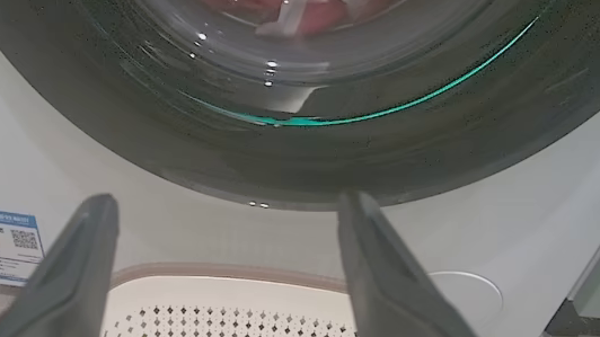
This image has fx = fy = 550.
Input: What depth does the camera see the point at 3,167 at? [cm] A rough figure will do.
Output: 52 centimeters
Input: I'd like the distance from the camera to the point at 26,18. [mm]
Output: 387 millimeters
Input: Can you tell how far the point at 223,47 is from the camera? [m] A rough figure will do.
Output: 0.46 meters
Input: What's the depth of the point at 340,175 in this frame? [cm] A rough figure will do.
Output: 45 centimeters
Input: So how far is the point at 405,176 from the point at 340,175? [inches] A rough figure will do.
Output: 2 inches
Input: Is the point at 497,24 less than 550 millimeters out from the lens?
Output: yes
